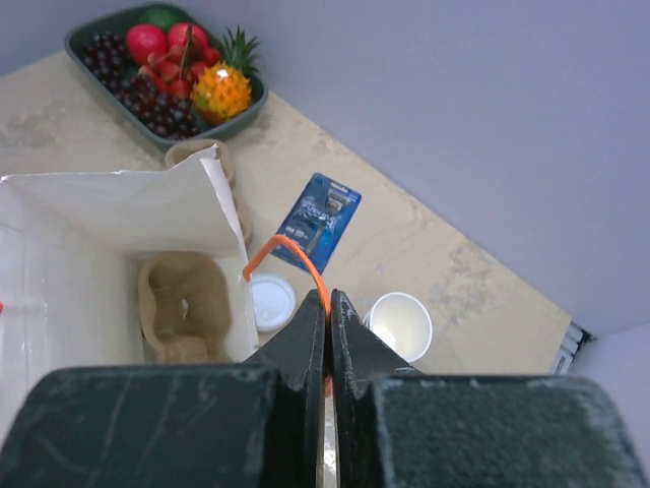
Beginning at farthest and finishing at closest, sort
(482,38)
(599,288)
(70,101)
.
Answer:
(70,101), (599,288), (482,38)

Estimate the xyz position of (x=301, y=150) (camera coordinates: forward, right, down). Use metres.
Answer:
(0.798, -0.064, -0.198)

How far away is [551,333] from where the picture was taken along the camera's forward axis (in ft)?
2.368

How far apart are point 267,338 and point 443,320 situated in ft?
0.988

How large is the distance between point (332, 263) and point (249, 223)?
0.163 m

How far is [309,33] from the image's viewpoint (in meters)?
0.696

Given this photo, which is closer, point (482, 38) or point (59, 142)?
point (482, 38)

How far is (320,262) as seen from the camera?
2.263 feet

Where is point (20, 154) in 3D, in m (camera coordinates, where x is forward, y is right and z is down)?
(0.674, -0.533, -0.164)

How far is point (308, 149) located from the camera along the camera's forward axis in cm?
80.3

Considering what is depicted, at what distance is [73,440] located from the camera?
30 mm

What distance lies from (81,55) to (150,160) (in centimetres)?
24.5

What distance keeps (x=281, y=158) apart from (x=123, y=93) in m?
0.312

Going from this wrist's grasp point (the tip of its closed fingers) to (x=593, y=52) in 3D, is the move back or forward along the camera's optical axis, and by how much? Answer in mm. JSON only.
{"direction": "forward", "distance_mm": 313}

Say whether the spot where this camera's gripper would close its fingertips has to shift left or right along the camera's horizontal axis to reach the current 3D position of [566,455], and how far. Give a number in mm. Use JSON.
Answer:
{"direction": "right", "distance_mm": 19}

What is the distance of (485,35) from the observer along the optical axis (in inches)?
20.55

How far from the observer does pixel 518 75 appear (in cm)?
53.0

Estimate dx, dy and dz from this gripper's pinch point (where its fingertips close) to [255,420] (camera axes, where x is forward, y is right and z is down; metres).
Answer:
(-0.116, -0.005, -0.004)

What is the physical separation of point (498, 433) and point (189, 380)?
25 mm

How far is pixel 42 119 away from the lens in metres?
0.713

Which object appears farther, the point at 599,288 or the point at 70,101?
the point at 70,101

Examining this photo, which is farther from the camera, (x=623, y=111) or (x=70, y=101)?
(x=70, y=101)

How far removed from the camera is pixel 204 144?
2.209 feet

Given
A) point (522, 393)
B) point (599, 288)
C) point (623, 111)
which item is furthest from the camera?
point (599, 288)

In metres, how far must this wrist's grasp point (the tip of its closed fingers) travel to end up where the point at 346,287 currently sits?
0.536

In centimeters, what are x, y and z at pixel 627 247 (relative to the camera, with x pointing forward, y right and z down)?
(59.1, 44.0, -0.4)

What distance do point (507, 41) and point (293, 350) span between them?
0.565 meters
